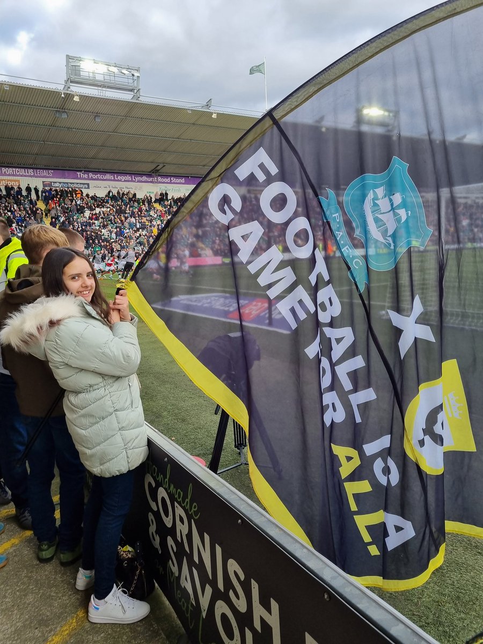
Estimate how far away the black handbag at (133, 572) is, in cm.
193.8
